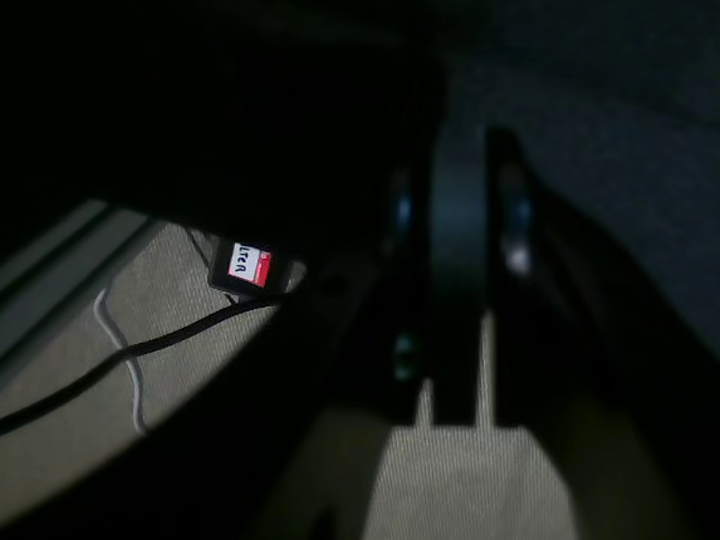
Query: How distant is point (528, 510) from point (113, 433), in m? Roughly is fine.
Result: roughly 0.70 meters
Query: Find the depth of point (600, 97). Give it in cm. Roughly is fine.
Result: Depth: 13 centimeters.
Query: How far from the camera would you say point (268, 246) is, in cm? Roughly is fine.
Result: That's 15 centimeters.
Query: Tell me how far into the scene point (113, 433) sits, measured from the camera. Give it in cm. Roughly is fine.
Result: About 117 centimeters.
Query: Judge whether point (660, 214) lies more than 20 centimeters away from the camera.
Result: no
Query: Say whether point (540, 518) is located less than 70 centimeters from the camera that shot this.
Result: no
